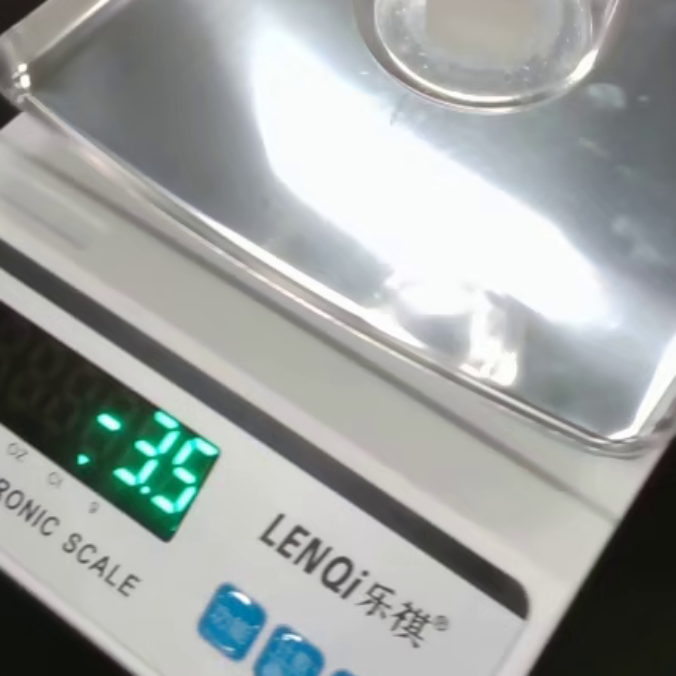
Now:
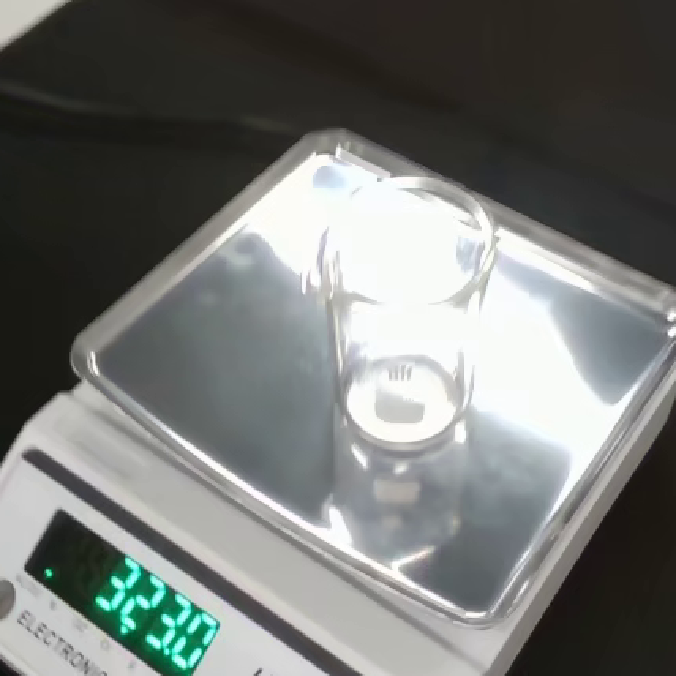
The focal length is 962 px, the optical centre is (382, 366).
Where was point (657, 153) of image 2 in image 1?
out of view
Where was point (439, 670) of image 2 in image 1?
[548, 517]
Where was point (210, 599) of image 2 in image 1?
[207, 417]
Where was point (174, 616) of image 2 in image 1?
[154, 442]
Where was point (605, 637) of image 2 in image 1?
out of view
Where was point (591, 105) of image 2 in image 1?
out of view
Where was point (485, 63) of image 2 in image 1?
out of view
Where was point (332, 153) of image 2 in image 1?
out of view
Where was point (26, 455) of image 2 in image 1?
out of view
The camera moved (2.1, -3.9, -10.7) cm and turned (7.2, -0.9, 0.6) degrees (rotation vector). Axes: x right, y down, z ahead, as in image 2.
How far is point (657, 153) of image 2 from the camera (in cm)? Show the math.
Same point in image 1: out of view, so can't triangulate
Depth by eye ~ 51.9 cm
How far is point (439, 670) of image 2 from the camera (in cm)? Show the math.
Same point in image 1: (548, 517)
Lens distortion: small
Without the rotation = (548, 517) rotated by (-7.2, 0.9, -0.6) degrees = (571, 643)
Shift in x = 571 - 439 = 132 px
Pixels from centre = 571 - 382 = 189 px
Depth = (focal length * move right - pixels from centre * move ahead) / shift = (962 * 2.1 - 189 * (-10.7)) / 132 = (2020.2 - (-2022.3)) / 132 = 4042.5 / 132 = 30.6 cm
